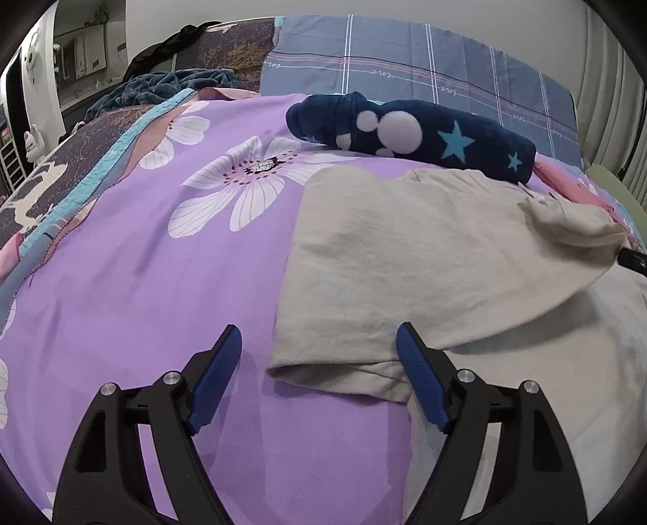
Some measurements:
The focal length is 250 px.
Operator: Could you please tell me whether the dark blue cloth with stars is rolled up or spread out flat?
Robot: Rolled up
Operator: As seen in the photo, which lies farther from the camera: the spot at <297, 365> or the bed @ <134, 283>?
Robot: bed @ <134, 283>
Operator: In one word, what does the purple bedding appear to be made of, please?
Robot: Fabric
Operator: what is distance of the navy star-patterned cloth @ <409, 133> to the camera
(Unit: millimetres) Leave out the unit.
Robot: 281
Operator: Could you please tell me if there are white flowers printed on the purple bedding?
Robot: Yes, the purple bedding has white flowers printed on it.
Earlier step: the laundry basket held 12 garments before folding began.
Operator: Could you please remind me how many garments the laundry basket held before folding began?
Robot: The laundry basket held 12 garments before folding began.
